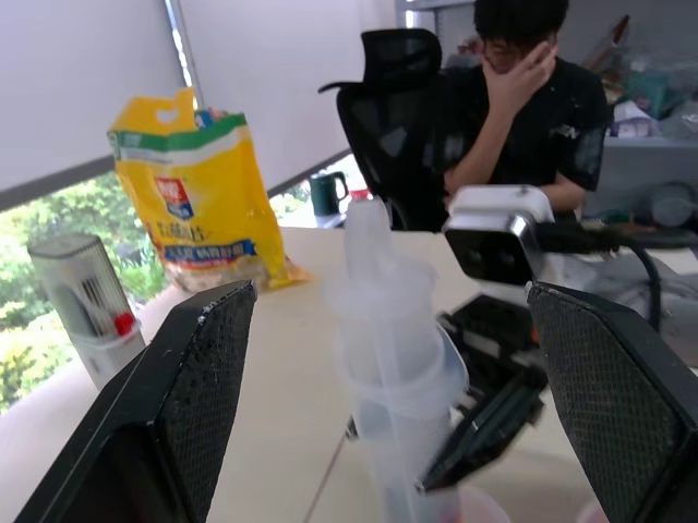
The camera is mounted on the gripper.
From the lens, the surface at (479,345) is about 0.223 m away.
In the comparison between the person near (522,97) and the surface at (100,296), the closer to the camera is the surface at (100,296).
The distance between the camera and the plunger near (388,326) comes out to 0.149 m.
